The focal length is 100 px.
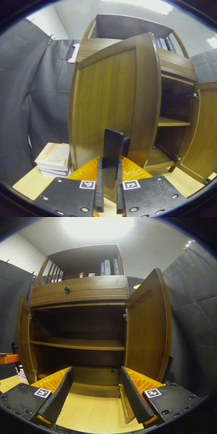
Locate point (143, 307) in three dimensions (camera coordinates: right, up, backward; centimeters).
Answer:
(8.9, 5.0, -22.9)

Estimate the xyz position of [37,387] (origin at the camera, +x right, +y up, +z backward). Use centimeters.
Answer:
(-7.3, -7.5, -6.1)

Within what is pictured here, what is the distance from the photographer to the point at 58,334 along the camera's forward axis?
76.6 centimetres

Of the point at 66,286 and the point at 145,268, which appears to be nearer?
the point at 66,286

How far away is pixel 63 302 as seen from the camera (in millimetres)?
403

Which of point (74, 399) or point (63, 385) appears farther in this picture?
point (74, 399)

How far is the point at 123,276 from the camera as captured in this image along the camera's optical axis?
1.356 ft

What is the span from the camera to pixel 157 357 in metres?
0.151

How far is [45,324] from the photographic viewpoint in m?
0.582

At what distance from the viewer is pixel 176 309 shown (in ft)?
2.578

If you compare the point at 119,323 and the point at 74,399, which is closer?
the point at 74,399

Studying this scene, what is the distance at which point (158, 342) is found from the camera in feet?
0.512

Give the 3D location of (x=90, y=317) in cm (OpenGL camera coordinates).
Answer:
(-15.0, 7.4, -77.6)

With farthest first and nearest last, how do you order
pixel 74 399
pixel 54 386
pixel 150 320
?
1. pixel 74 399
2. pixel 150 320
3. pixel 54 386

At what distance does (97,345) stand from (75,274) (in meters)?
0.747

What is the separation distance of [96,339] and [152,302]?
65.8 cm

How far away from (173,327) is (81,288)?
924 millimetres

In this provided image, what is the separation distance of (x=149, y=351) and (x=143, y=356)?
35 millimetres

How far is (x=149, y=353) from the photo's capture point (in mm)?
193

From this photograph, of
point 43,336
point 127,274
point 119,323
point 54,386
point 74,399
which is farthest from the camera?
point 127,274

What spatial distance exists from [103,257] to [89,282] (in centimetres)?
42.5

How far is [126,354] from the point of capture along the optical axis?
394 mm

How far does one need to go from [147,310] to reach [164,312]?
72mm
